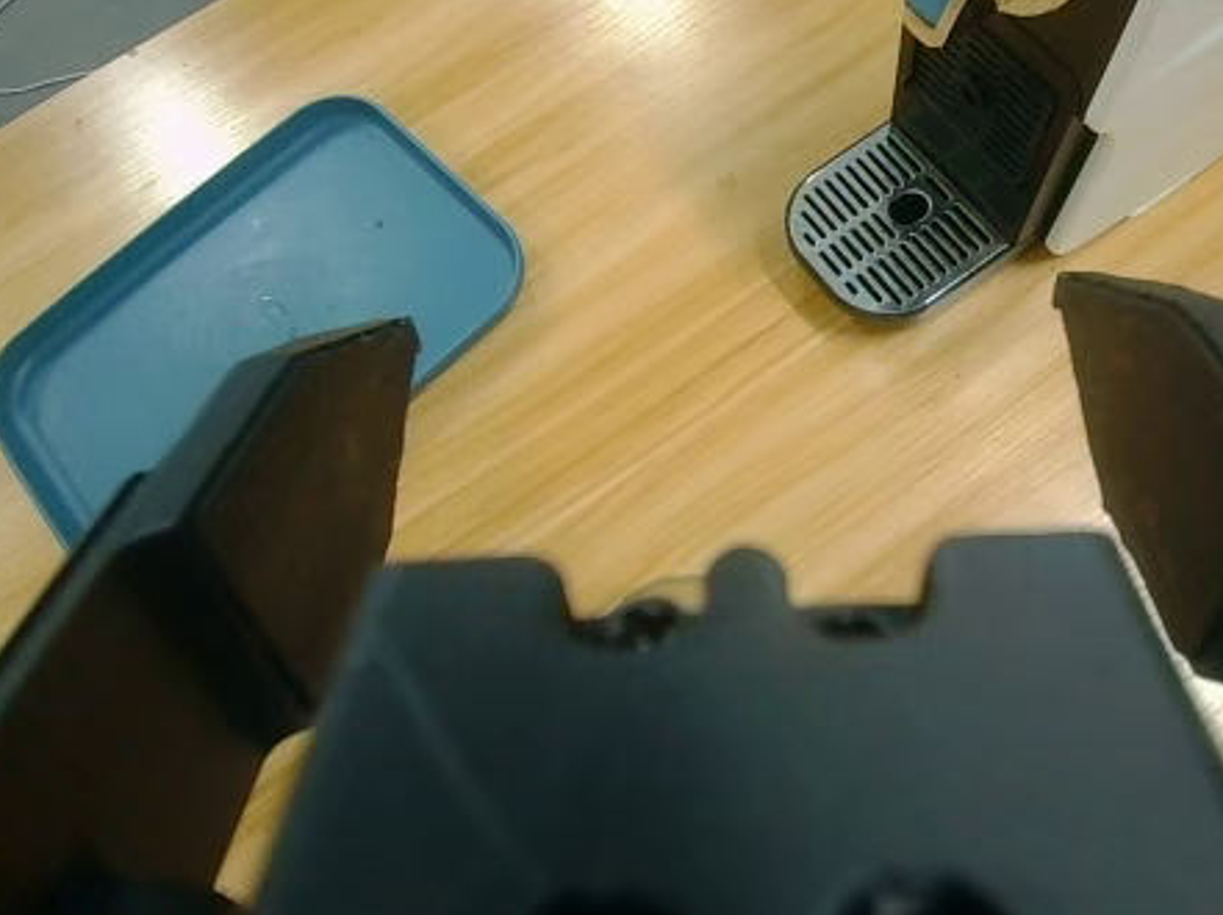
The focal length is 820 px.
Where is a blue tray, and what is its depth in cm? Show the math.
Location: (336, 223)
Opposite edges: (33, 498), (453, 175)
Span in the image = √((453 − 33)² + (498 − 175)²) = 530 px
Physical span ≈ 24.3 cm
Distance from the camera = focal length × physical span ÷ span in the image = 820 × 24.3 ÷ 530 = 37.6 cm
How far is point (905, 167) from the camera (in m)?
0.372
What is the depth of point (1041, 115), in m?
0.287
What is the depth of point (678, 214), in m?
0.404
